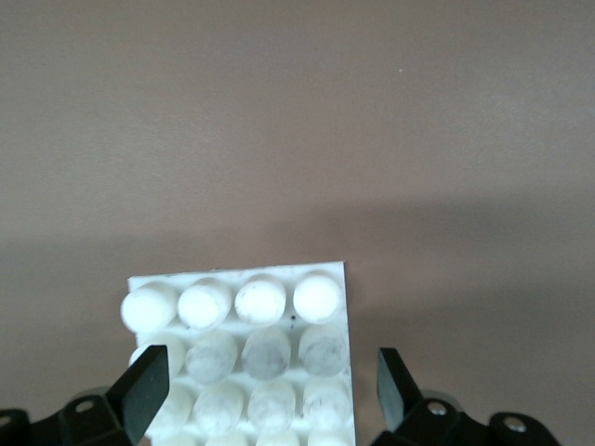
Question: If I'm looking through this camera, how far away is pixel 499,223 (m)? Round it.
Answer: 0.20 m

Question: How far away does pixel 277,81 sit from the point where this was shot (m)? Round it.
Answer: 0.20 m

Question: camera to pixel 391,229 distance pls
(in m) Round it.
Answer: 0.21 m

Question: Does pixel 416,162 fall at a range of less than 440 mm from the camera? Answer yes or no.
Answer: yes

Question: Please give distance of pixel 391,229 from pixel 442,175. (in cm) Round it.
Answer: 4 cm

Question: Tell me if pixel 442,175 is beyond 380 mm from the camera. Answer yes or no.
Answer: no

